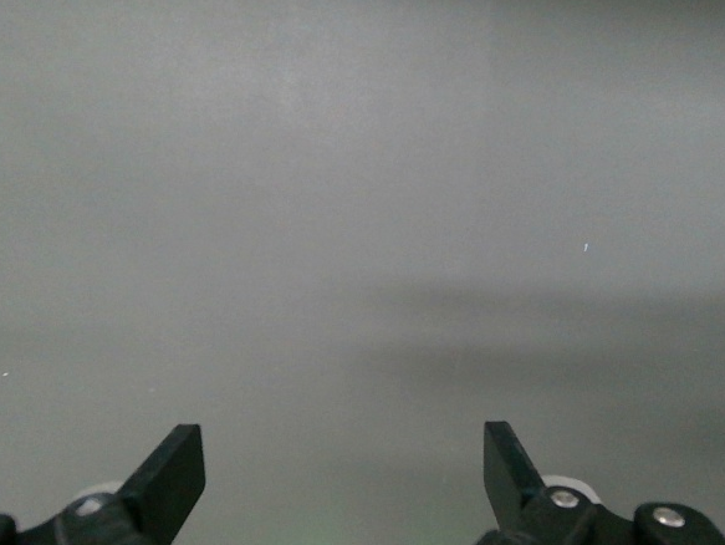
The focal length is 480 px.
### the depth at the spot at (6, 526) in metres?
roughly 0.103 m

### Let me know whether the spot at (292, 428) is farther from the camera than 1 m. Yes or no?
no

### Is the spot at (341, 271) more distant from the camera than 1 m? Yes or no?
no

### Between the spot at (103, 519) and the spot at (606, 403), how far is it in metres?
roughly 0.600 m

### What's the camera's distance to the spot at (670, 263) in metres?
roughly 0.535 m

### What depth would a depth sensor at the camera report for the spot at (606, 403) in metres?
roughly 0.577 m

